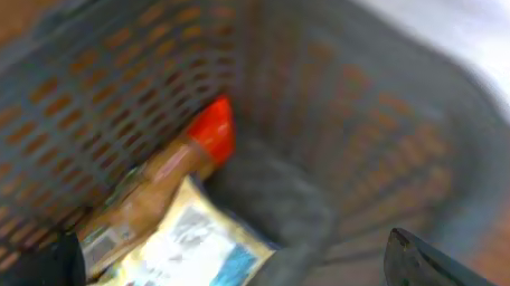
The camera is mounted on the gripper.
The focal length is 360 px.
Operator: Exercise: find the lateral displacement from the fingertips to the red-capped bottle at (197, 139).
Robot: 4.9 centimetres left to line up with the red-capped bottle at (197, 139).
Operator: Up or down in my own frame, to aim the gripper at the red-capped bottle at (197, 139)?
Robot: In the gripper's own frame, the vertical direction toward the red-capped bottle at (197, 139) is down.
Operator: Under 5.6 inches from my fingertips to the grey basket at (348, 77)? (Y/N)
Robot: N
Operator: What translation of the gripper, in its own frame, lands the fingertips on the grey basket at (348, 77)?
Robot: The fingertips will meet the grey basket at (348, 77) after a gripper-frame move of 9.1 centimetres right, 2.6 centimetres down and 21.5 centimetres forward.
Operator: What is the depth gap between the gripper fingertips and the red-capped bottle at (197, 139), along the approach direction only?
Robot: About 31.4 centimetres, forward only.
